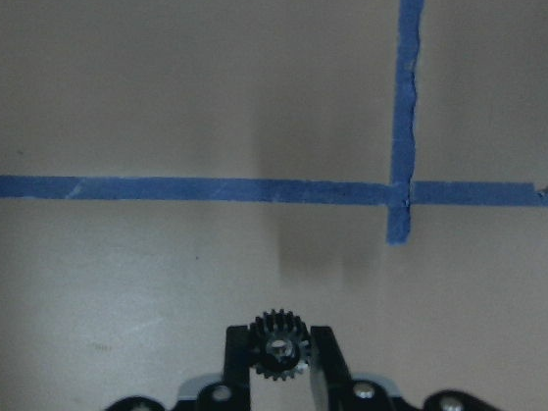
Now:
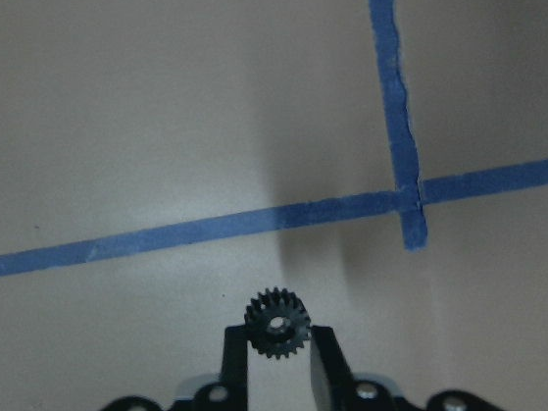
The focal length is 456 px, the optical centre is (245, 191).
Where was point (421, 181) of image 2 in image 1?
[413, 181]
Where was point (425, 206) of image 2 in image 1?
[413, 205]
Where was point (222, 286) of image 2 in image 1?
[202, 249]
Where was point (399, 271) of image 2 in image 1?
[376, 263]
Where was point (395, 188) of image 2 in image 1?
[389, 183]
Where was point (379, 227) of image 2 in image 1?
[367, 217]
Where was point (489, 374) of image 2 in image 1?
[439, 376]
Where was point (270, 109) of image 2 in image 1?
[288, 83]
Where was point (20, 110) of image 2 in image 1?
[33, 29]
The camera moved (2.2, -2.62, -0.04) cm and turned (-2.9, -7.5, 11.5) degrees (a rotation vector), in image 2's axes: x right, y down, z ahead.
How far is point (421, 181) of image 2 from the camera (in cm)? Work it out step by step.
Same point in image 1: (413, 181)
Lens distortion: small
Corrected for the turn = (413, 181) rotated by (2.9, 7.5, -11.5) degrees = (477, 115)
Disparity in y = 115 - 181 = -66 px
Pixels from centre = 115 - 191 = -76 px
Depth = (focal length * move down - pixels from centre * move ahead) / disparity = (456 * (-2.62) - (-76) * (-0.04)) / (-66) = (-1194.72 - 3.04) / (-66) = -1197.76 / (-66) = 18.1 cm
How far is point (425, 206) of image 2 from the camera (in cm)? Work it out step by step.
Same point in image 1: (413, 205)
Lens distortion: small
Corrected for the turn = (413, 205) rotated by (2.9, 7.5, -11.5) degrees = (482, 140)
Disparity in y = 140 - 206 = -66 px
Pixels from centre = 140 - 191 = -51 px
Depth = (focal length * move down - pixels from centre * move ahead) / disparity = (456 * (-2.62) - (-51) * (-0.04)) / (-66) = (-1194.72 - 2.04) / (-66) = -1196.76 / (-66) = 18.1 cm
